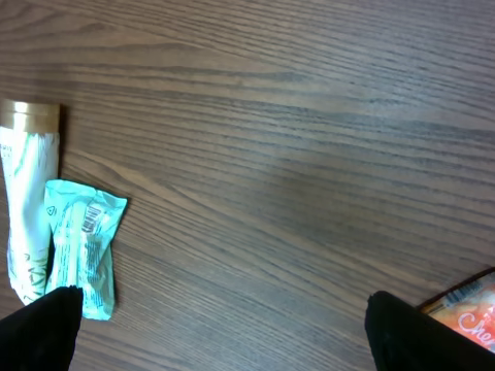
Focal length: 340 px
| vertical error from the tool axis to the gold cap, wrist view | 0.3 centimeters up |
| the gold cap lateral offset from jaws | 16.9 centimeters to the left |
| the teal packet horizontal side vs hand | left |
